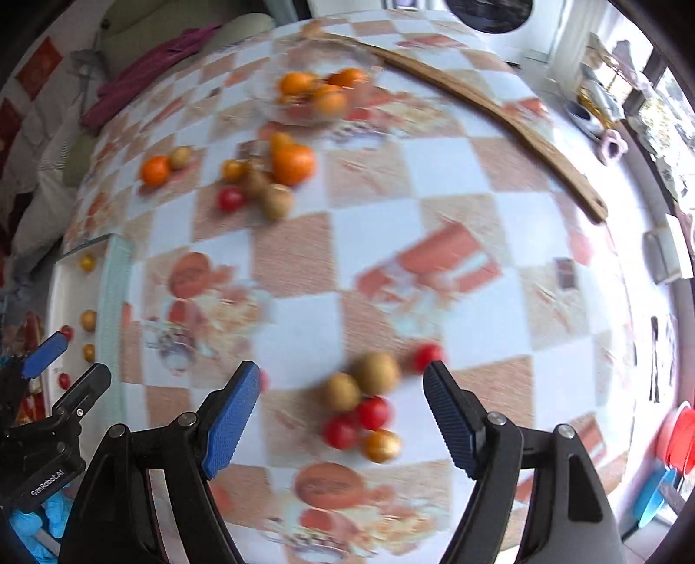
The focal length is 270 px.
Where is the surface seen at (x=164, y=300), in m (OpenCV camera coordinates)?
(-0.163, 0.004, 0.209)

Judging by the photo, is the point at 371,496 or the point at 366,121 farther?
the point at 366,121

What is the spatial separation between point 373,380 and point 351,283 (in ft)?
0.223

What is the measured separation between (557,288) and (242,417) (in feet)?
0.722

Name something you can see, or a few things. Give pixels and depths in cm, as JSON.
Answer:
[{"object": "checked orange-and-white tablecloth", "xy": [303, 321], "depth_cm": 18.3}]

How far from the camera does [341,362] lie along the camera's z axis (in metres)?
0.174

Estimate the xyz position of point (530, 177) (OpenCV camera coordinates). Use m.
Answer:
(0.168, -0.106, 0.175)

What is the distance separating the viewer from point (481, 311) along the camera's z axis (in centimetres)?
16.5

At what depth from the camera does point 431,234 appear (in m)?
0.181

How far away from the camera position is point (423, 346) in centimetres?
16.8

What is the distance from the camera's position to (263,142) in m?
0.226

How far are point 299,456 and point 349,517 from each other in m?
0.063

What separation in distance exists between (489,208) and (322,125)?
16.9cm

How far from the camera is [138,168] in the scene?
265mm

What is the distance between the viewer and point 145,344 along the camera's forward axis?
20.4 cm

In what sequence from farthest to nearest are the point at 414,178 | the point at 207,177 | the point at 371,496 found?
1. the point at 207,177
2. the point at 414,178
3. the point at 371,496

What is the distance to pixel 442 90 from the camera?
0.682 feet

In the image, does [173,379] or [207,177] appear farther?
[207,177]
